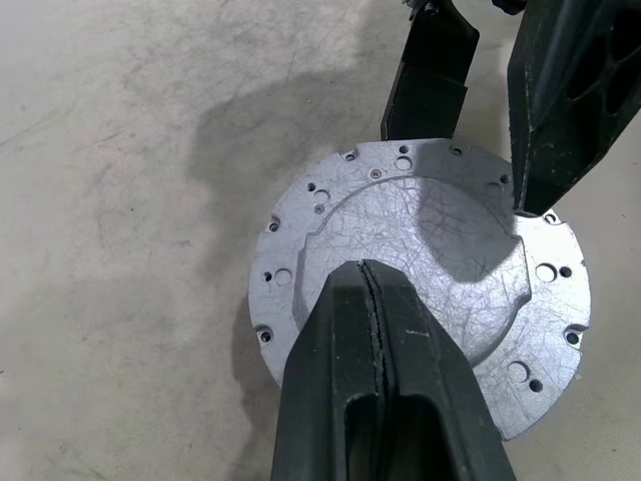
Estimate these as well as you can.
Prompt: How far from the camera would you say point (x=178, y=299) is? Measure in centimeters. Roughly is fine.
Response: ~14cm.

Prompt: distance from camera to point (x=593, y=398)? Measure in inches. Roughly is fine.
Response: ~5in.

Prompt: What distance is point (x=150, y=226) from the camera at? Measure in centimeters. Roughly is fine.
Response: ~15cm.

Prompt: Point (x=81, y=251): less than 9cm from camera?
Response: No.

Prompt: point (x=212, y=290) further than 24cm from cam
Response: No.

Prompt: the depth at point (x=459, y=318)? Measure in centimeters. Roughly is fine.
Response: ~10cm.

